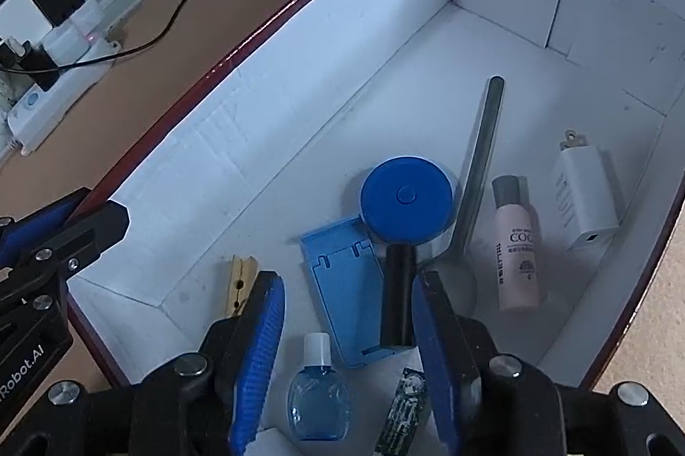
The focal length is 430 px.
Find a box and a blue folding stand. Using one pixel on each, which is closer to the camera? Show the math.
Box: pixel (233, 78), depth ≈ 18.7 cm
Blue folding stand: pixel (342, 288), depth ≈ 22.0 cm
Comparison: 18.7 < 22.0
Answer: box
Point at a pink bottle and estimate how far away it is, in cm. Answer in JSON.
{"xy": [517, 246], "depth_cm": 20.0}
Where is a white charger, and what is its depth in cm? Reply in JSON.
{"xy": [584, 197], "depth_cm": 18.9}
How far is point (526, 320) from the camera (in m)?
0.20
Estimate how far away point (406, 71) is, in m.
0.28
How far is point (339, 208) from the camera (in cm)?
24.7
